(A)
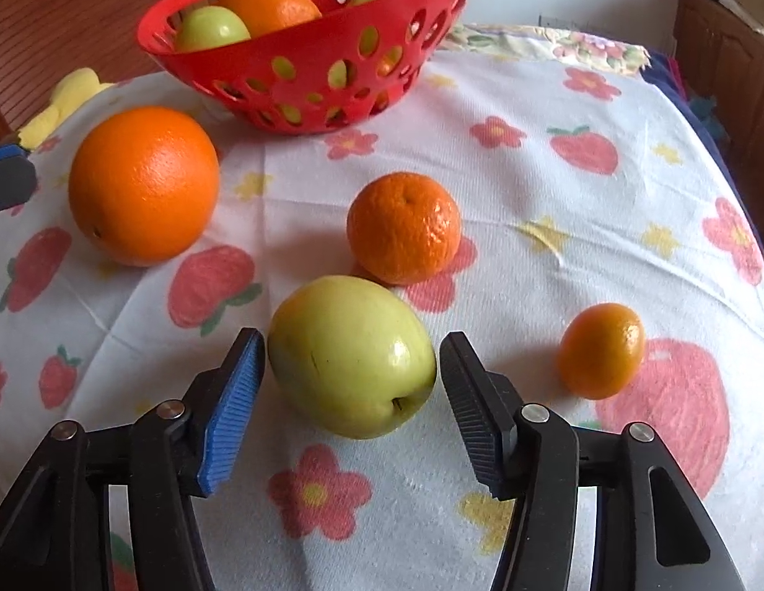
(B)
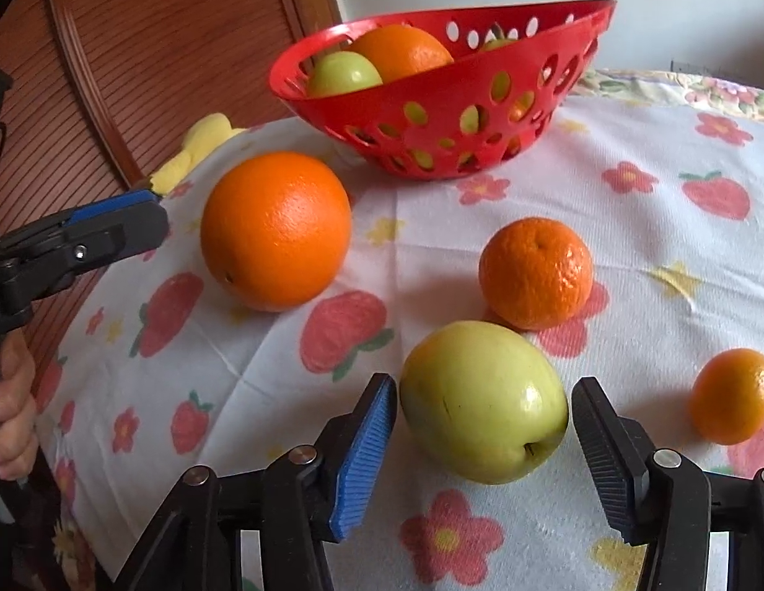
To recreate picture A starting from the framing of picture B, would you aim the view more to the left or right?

right

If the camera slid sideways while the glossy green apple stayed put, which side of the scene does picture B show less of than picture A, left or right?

right

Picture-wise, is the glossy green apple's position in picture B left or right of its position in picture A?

right

